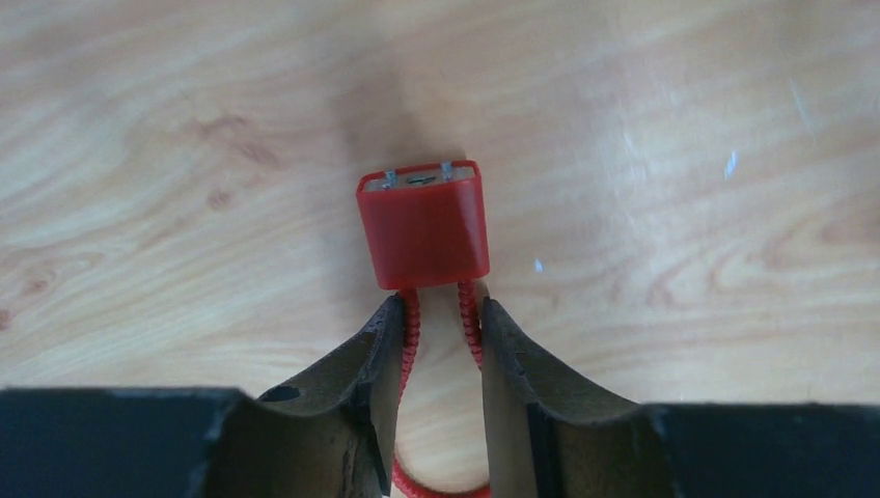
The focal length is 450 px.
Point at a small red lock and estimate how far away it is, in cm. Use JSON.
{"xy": [419, 201], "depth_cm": 12.0}
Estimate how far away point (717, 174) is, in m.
0.13
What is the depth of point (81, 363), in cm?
16.4
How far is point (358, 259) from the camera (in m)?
0.15
